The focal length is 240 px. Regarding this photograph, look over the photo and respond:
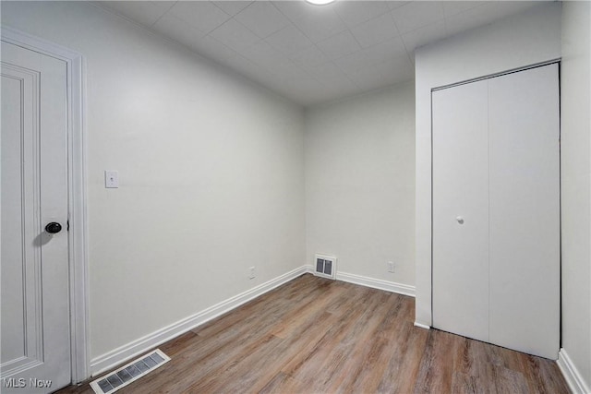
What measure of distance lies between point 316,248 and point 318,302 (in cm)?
100

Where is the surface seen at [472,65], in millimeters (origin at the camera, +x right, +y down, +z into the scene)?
(1396, -1043, 1927)

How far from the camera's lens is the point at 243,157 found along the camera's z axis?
266cm

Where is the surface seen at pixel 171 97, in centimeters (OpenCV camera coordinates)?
(-103, -83, 203)

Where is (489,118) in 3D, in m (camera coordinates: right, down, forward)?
(1.49, -0.60, 1.88)

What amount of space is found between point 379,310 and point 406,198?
1271 millimetres

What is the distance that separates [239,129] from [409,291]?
8.64 ft

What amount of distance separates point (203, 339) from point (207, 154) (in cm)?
159

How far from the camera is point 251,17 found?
5.85 feet

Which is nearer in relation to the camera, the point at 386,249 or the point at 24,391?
the point at 24,391

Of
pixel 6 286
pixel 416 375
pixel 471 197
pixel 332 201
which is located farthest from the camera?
pixel 332 201

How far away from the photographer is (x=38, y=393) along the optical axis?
140 centimetres

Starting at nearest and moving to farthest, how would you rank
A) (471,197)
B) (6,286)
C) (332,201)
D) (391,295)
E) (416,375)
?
(6,286), (416,375), (471,197), (391,295), (332,201)

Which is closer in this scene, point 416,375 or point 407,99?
point 416,375

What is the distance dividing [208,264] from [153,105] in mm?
1435

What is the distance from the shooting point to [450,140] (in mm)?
2023

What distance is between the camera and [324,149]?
137 inches

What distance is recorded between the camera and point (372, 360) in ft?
5.66

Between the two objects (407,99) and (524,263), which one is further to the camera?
(407,99)

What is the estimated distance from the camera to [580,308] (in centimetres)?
139

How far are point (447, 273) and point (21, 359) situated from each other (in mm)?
2886

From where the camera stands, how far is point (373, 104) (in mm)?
3055

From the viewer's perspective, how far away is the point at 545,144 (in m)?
1.70
